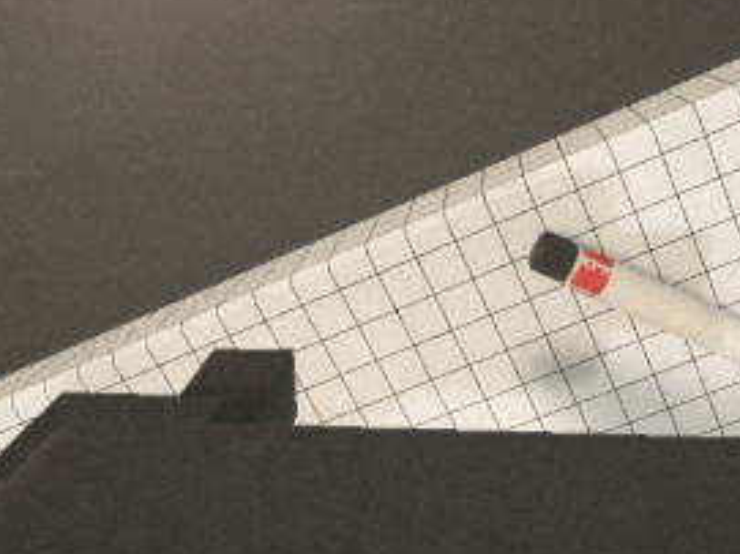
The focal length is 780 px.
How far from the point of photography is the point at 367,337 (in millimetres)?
186

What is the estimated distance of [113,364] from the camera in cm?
19.8

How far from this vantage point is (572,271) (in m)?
0.16

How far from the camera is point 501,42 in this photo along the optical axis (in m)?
0.73

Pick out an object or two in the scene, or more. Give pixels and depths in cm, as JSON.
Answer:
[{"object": "pen", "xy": [664, 307], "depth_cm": 16.3}]

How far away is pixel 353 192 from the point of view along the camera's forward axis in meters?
0.81

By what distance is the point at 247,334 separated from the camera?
19.0 cm

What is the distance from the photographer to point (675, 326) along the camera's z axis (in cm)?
16.4
